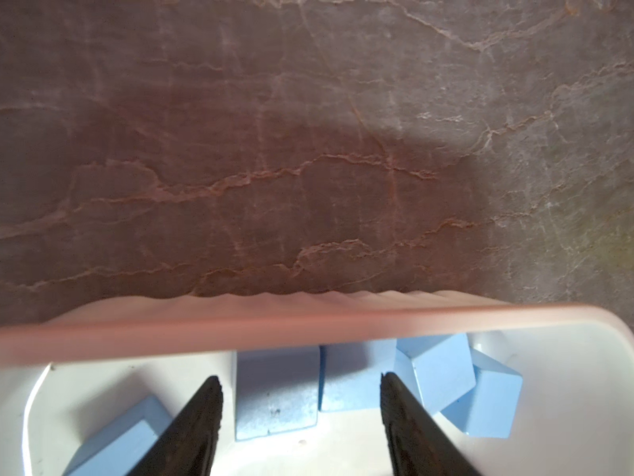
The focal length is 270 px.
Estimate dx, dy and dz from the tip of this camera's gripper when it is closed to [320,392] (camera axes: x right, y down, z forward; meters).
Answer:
(0.007, 0.005, 0.006)

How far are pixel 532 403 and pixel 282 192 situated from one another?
0.16m

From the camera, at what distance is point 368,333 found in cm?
6.5

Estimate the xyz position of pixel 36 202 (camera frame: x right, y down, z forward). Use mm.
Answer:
(-102, -12, 91)

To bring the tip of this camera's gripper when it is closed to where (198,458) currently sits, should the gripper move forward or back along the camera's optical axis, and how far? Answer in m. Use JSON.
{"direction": "back", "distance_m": 0.020}

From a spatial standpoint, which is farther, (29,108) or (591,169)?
(591,169)

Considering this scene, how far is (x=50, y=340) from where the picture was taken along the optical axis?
44mm

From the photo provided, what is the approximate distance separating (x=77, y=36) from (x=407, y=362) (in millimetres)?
174

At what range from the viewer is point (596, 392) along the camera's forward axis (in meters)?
0.12

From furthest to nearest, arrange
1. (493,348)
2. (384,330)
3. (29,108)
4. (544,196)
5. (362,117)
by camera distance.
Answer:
(544,196) > (493,348) > (362,117) > (29,108) > (384,330)

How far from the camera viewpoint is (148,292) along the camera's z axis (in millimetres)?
105

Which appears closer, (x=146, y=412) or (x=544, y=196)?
(x=146, y=412)

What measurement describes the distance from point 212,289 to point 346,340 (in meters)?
0.07

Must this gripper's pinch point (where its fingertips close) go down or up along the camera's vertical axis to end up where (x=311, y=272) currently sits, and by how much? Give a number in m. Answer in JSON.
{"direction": "up", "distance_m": 0.034}

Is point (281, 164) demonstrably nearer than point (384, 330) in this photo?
No

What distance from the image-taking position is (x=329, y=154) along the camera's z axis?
128mm

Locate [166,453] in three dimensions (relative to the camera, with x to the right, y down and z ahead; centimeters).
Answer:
(-3.5, 4.7, 6.1)

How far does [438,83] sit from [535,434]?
0.17 m

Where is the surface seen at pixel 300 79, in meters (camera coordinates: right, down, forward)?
(-0.008, -0.068, 0.121)

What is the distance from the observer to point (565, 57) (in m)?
0.18

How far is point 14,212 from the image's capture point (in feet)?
0.29

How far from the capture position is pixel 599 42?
0.618 feet

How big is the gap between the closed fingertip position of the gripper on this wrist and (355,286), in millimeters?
56

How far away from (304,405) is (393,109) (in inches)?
5.23

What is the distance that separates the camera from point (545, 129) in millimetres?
177

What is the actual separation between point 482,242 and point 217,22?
0.572 feet

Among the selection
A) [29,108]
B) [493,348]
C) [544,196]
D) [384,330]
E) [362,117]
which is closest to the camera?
[384,330]
